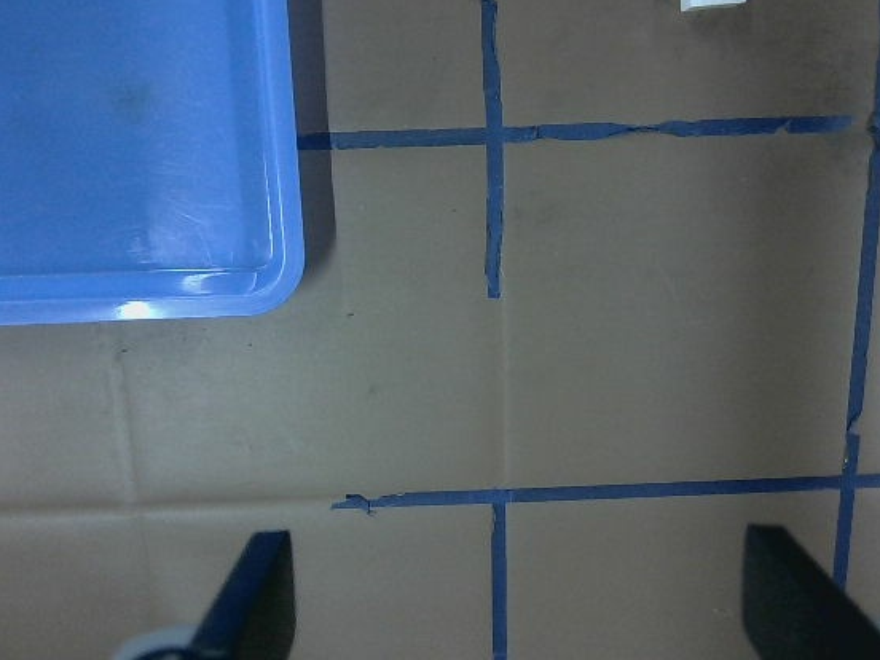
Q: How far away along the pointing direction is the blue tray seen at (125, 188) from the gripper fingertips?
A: 304 mm along the approach axis.
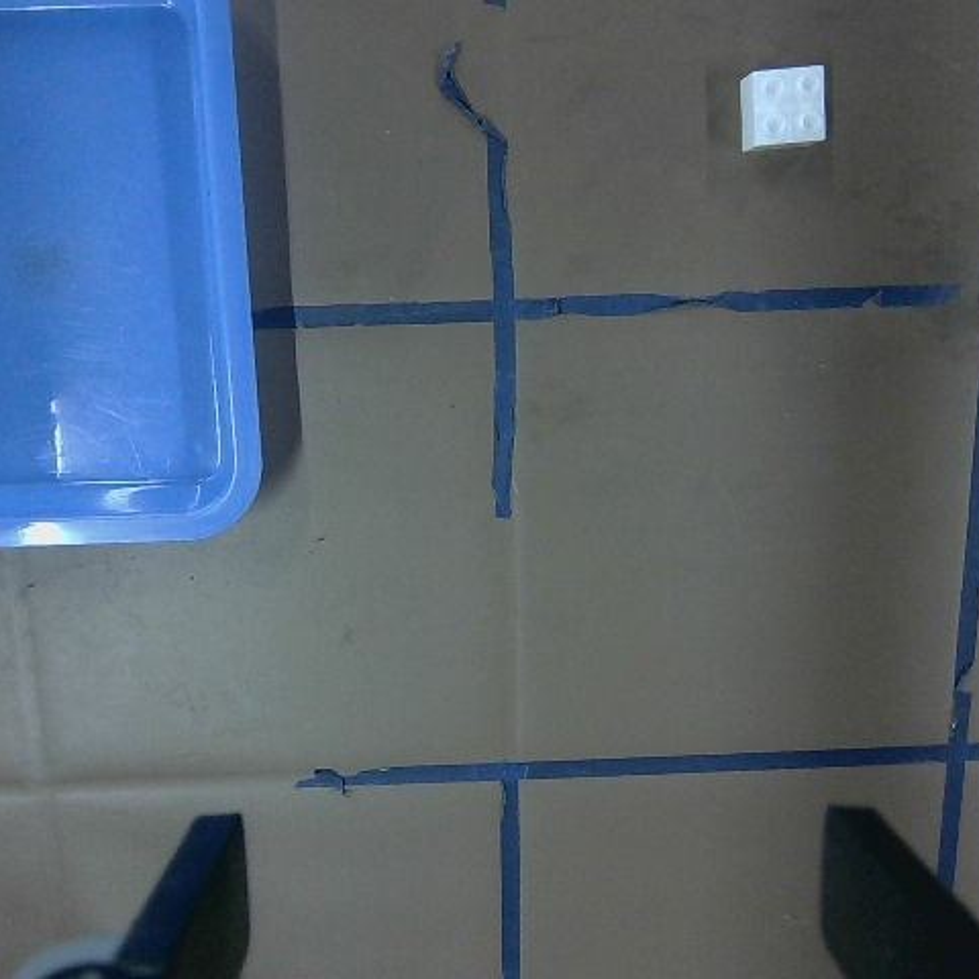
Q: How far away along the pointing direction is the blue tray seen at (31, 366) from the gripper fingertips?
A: 304 mm along the approach axis.
